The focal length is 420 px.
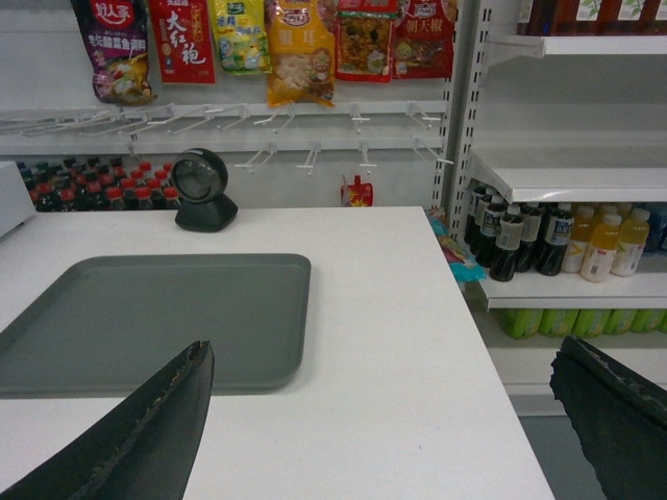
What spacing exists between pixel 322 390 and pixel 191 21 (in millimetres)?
971

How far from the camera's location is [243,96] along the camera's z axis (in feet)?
3.661

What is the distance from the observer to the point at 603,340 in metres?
1.294

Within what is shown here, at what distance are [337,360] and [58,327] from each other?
34.0 centimetres

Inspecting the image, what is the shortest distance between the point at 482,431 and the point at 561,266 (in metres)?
0.906

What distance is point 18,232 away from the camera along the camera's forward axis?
0.728 m

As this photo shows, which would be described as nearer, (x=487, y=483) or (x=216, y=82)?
(x=487, y=483)

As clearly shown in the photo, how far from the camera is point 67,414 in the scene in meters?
0.394

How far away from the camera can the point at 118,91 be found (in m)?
1.055

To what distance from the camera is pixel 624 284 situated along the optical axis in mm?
1104

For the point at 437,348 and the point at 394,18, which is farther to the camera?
the point at 394,18

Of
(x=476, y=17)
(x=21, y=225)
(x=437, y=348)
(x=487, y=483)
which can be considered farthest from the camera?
(x=476, y=17)

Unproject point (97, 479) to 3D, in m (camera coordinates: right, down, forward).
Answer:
(-0.036, 0.032, 0.061)

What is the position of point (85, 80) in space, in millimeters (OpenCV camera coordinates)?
(-670, -465, 1088)

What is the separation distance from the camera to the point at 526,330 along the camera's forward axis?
1.261 m

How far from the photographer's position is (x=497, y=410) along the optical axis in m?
0.395

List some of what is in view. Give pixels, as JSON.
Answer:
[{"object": "white shelf", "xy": [569, 176]}, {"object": "tray", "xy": [157, 319]}]

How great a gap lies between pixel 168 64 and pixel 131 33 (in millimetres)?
97
